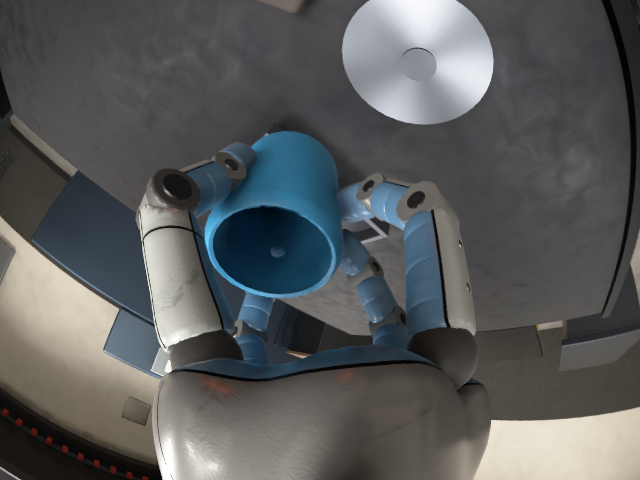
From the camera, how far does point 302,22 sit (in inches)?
8.31

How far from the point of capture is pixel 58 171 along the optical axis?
271.4 cm

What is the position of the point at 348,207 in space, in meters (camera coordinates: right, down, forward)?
(0.011, -0.013, 0.104)

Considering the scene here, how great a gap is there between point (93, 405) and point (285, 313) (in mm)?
3591

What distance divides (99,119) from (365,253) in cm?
66.8

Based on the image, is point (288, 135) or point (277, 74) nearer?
point (288, 135)

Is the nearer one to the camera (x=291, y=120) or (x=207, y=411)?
(x=207, y=411)

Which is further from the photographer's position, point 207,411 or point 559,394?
point 559,394

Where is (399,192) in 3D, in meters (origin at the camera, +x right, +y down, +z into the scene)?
(0.025, -0.015, 0.078)

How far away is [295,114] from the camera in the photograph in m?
0.324

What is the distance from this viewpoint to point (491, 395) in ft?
9.170

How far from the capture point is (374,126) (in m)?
0.307

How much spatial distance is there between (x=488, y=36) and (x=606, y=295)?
767 millimetres

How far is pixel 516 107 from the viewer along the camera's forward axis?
21.1cm

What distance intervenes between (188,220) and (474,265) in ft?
1.873

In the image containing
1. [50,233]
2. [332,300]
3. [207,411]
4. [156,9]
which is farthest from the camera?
[50,233]

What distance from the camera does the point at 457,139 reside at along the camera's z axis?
28.1cm

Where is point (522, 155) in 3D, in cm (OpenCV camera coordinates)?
(26.4, -11.0, 25.7)

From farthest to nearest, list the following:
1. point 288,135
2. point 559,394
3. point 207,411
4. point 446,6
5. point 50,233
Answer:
point 559,394 > point 50,233 > point 446,6 > point 288,135 > point 207,411

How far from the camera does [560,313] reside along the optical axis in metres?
0.550

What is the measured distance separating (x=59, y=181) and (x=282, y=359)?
15.434ft

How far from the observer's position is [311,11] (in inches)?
7.79

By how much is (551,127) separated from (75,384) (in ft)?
16.670
